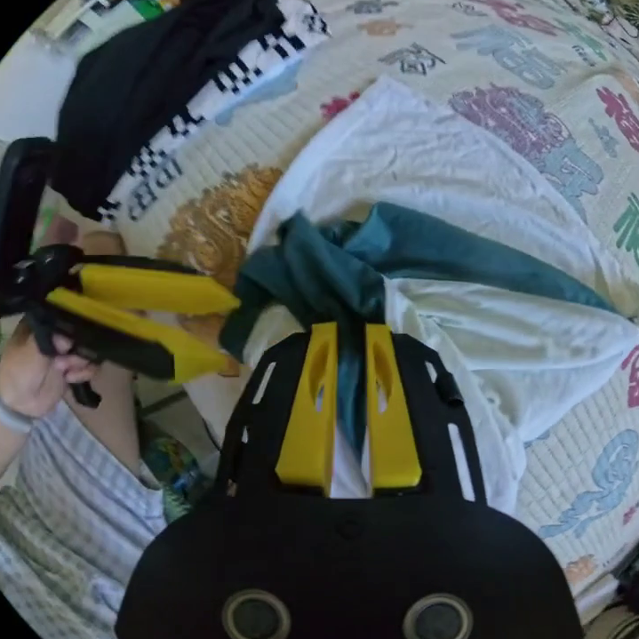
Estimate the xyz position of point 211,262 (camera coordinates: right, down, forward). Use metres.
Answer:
(-0.111, -0.058, 0.243)

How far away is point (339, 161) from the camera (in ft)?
0.712

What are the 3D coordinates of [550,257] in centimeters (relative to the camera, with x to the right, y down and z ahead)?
(21.2, -6.2, 16.6)

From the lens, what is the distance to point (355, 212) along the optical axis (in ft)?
0.666

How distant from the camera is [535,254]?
0.166m

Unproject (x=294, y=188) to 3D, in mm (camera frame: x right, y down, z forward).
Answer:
(-25, -118, 212)

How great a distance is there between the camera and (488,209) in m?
0.204

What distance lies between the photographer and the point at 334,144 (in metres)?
0.216

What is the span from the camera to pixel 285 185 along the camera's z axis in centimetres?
21.0

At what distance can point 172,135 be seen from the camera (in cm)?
27.1

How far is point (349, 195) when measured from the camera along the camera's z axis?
20.5cm

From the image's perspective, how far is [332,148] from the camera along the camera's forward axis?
0.708ft
